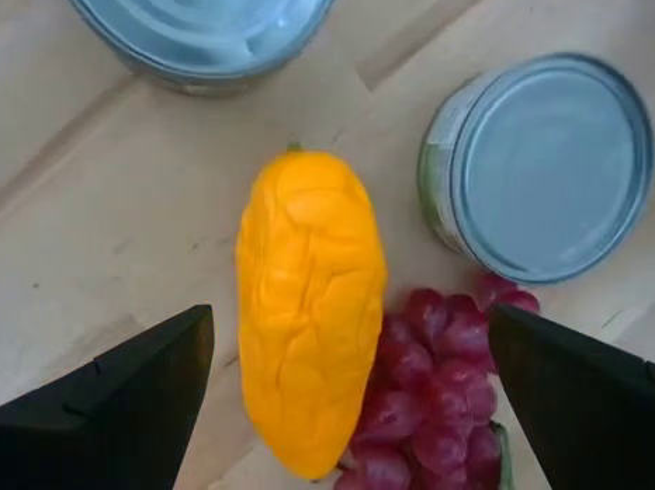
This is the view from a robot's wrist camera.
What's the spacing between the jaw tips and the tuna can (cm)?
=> approximately 10.6 centimeters
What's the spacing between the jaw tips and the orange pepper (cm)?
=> approximately 3.3 centimeters
